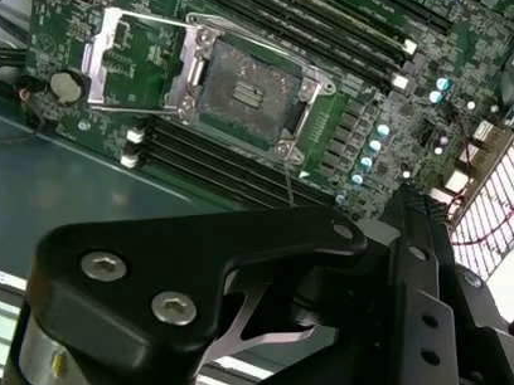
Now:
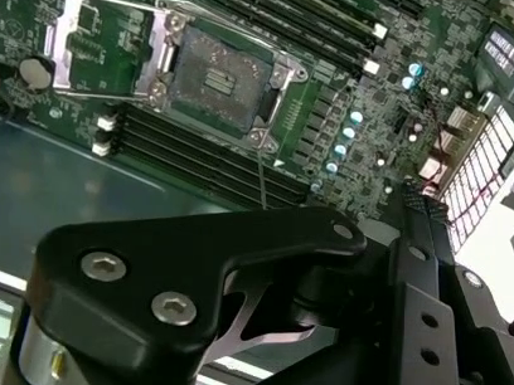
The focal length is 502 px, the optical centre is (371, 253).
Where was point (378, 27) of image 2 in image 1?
[408, 42]
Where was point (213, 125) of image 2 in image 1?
[240, 137]
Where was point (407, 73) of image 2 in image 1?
[434, 87]
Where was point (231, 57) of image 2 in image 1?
[260, 71]
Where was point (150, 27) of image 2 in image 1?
[181, 42]
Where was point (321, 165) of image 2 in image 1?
[347, 176]
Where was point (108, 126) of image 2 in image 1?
[138, 138]
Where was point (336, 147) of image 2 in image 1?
[362, 159]
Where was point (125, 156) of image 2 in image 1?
[152, 168]
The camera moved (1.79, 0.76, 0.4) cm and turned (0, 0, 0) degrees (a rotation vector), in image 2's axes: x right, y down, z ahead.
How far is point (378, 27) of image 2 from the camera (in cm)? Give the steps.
In image 1: (408, 42)
Lens distortion: small
Without the rotation = (408, 42) rotated by (0, 0, 0) degrees = (408, 42)
Shift in x = 408 - 378 = 30 px
Pixels from centre = 408 - 371 = 37 px
Depth = (focal length · move right - pixels from centre · move ahead) / shift = (502 · 1.79 - 37 · 0.4) / 30 = (898.58 - 14.8) / 30 = 883.78 / 30 = 29.5 cm
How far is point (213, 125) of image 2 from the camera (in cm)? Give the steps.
In image 1: (240, 137)
Lens distortion: small
Without the rotation = (240, 137) rotated by (0, 0, 0) degrees = (240, 137)
Shift in x = 240 - 213 = 27 px
Pixels from centre = 240 - 371 = -131 px
Depth = (focal length · move right - pixels from centre · move ahead) / shift = (502 · 1.79 - (-131) · 0.4) / 27 = (898.58 - (-52.4)) / 27 = 950.98 / 27 = 35.2 cm
